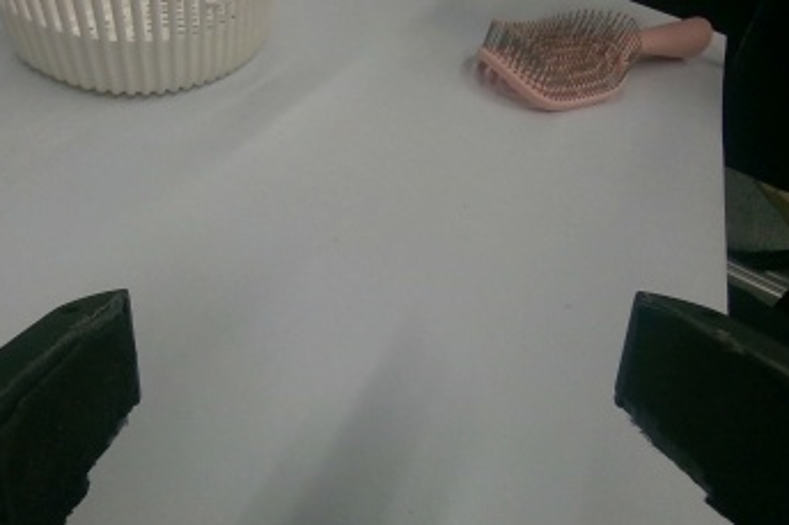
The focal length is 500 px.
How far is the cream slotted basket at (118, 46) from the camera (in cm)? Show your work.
Real span ≈ 12.4 cm
Opposite edges: (14, 46), (260, 46)
Apparent span = 260 - 14 = 246 px
Depth = focal length * real span / apparent span = 500 * 12.4 / 246 = 25.2 cm
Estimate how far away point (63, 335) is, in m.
0.07
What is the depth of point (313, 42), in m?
0.33
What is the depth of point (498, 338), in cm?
20.1
